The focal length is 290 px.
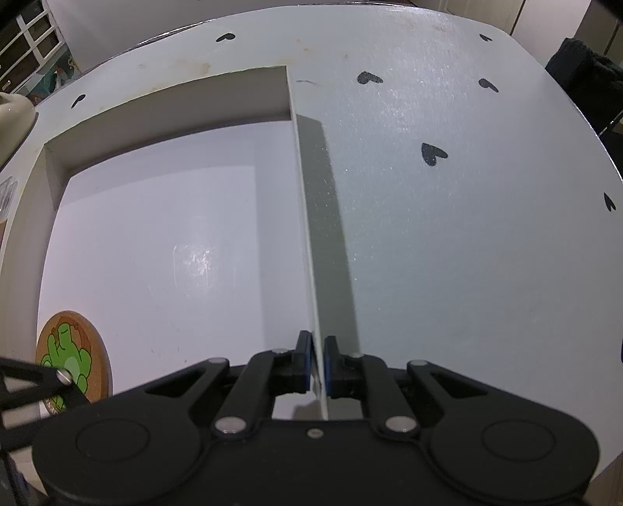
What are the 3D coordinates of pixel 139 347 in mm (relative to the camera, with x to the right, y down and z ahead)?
(-120, 52, 163)

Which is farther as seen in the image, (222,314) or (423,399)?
(222,314)

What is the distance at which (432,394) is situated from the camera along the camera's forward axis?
0.215 feet

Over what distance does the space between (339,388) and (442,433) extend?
43mm

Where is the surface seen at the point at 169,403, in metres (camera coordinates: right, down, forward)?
(-0.034, 0.030, 0.054)

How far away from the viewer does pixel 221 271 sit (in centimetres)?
18.0

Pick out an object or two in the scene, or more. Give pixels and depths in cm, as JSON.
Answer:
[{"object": "round white table", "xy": [447, 233], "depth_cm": 18.9}, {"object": "box", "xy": [279, 217], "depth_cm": 19.2}]

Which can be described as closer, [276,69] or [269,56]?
[276,69]

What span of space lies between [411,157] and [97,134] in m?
0.29

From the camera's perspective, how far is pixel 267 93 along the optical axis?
0.660 feet

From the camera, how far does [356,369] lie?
94 millimetres

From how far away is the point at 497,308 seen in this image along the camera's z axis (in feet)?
0.56

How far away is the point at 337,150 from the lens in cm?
21.3

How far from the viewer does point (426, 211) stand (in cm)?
19.5

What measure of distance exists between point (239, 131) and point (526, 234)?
0.827 ft

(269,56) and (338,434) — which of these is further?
(269,56)

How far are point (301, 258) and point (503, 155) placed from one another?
21.0cm

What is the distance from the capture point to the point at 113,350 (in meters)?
0.16
